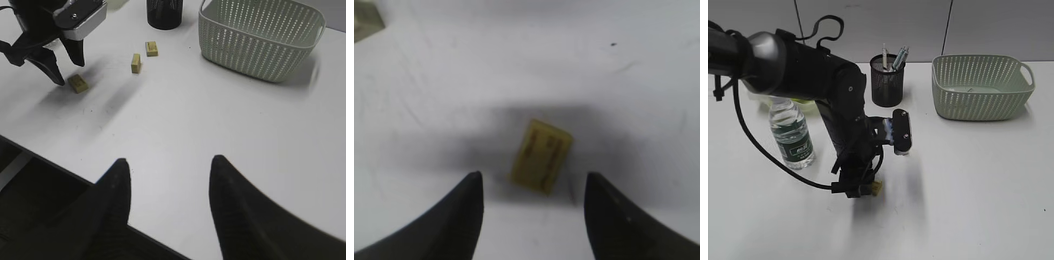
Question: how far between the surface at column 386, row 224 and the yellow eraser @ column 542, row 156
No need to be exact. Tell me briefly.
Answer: Roughly 10 centimetres.

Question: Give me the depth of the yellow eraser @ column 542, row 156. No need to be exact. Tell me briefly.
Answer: Around 14 centimetres.

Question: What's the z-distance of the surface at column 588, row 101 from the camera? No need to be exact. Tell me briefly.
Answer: Approximately 14 centimetres.

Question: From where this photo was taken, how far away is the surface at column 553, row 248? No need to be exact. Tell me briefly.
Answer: Somewhere near 16 centimetres.

